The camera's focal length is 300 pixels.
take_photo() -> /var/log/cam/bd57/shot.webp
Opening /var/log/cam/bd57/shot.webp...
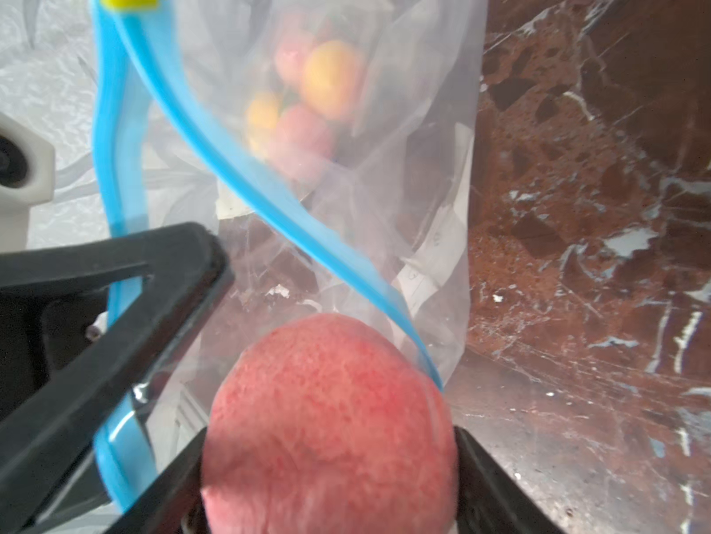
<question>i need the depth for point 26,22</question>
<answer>Somewhere near 35.8 centimeters.</answer>
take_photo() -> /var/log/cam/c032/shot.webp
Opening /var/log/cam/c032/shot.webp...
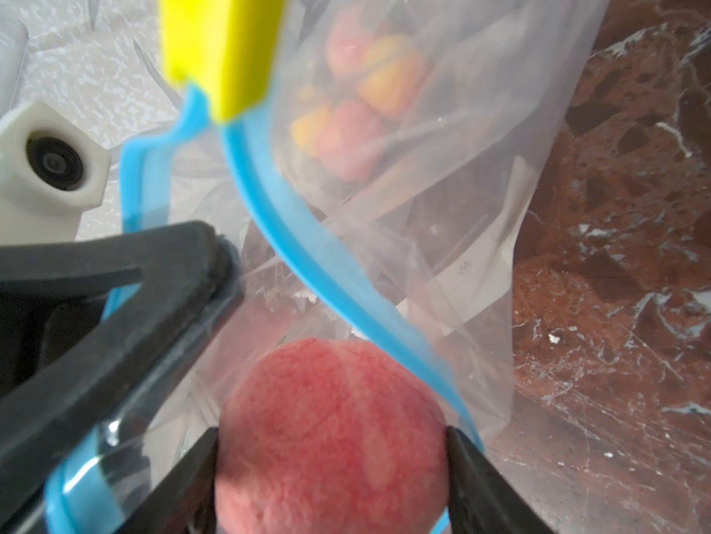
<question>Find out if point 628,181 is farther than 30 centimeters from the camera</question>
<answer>No</answer>
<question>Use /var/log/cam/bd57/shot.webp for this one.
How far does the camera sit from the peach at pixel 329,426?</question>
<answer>Close to 7.2 centimeters.</answer>
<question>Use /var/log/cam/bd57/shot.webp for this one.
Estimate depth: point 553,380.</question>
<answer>It's 20.9 centimeters away.</answer>
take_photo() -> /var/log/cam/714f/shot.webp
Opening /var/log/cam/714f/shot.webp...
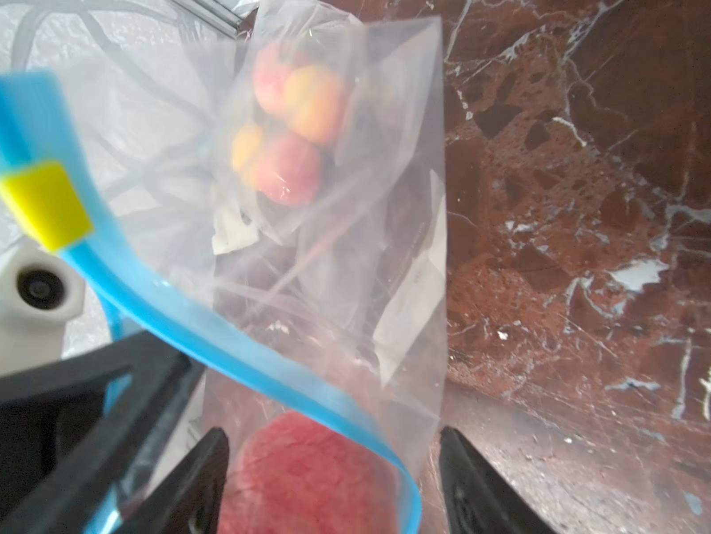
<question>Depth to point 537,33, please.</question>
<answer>Roughly 22.0 centimeters.</answer>
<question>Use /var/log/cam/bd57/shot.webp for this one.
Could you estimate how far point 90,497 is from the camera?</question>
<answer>Approximately 7.4 centimeters.</answer>
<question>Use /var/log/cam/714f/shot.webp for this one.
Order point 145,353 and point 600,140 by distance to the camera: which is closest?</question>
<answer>Point 145,353 is closest.</answer>
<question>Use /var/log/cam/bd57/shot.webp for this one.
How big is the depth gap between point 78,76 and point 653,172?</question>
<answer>Point 78,76 is 21.4 centimeters farther back.</answer>
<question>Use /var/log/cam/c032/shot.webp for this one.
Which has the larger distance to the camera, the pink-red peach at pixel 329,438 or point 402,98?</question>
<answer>Point 402,98 sits farther back.</answer>
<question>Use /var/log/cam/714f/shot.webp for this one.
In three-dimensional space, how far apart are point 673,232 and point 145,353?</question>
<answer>That's roughly 25.0 centimeters.</answer>
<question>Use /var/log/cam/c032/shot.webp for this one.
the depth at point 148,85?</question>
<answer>That's 43.7 centimeters.</answer>
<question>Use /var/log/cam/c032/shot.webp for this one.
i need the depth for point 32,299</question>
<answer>Approximately 6.8 centimeters.</answer>
